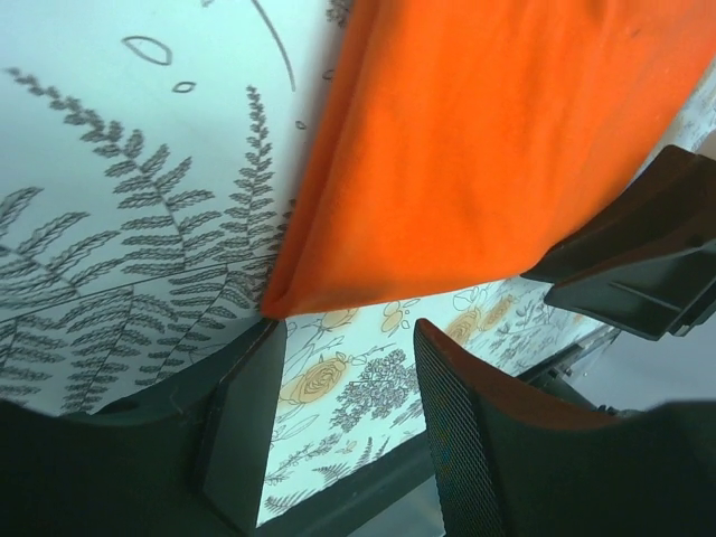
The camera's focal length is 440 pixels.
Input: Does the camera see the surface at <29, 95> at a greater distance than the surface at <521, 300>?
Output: No.
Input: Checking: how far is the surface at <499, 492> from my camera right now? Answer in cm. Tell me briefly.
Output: Approximately 6.3 centimeters.
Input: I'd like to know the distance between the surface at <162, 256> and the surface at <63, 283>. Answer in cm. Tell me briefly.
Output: Somewhere around 2.2 centimeters.
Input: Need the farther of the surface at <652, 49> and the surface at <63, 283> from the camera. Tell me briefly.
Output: It would be the surface at <652, 49>.
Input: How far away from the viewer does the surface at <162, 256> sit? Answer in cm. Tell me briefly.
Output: I'd estimate 10.8 centimeters.
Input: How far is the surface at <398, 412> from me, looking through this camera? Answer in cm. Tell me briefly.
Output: Roughly 28.0 centimeters.
